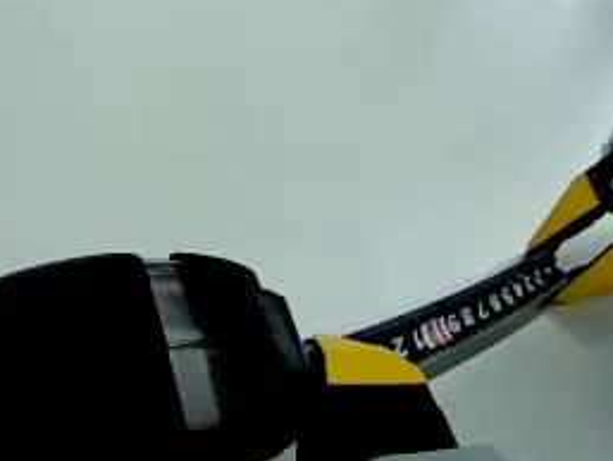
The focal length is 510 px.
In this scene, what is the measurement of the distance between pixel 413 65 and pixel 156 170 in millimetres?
215

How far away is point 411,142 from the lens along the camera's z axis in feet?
0.938

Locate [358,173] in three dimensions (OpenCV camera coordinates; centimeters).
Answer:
(2.7, -2.7, 25.4)

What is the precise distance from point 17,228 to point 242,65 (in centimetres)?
15.6

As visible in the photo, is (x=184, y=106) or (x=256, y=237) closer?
(x=256, y=237)

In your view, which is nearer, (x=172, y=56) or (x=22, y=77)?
(x=22, y=77)

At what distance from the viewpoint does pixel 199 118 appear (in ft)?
0.762

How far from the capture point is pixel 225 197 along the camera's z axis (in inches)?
8.36

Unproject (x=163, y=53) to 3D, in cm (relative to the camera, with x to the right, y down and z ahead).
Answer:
(-7.5, -9.4, 24.9)

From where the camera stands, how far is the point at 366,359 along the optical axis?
0.112 m

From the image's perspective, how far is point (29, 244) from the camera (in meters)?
0.164

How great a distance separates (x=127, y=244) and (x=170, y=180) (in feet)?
0.123

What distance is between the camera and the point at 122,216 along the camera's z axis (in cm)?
18.7

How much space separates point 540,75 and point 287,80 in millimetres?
295

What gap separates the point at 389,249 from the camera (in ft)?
0.764

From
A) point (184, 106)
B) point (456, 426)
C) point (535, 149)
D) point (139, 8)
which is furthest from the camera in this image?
point (535, 149)

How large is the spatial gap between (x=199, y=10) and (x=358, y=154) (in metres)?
0.134

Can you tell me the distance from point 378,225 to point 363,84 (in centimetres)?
10.4

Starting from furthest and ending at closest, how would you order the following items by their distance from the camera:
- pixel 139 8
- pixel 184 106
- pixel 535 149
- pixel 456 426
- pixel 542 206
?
1. pixel 535 149
2. pixel 542 206
3. pixel 139 8
4. pixel 184 106
5. pixel 456 426

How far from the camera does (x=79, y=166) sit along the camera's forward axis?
19.0 cm

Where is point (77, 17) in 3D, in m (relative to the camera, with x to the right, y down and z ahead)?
(-0.124, -0.118, 0.240)

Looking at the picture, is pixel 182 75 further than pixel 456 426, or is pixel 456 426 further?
pixel 182 75

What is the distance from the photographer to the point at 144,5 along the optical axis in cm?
26.8
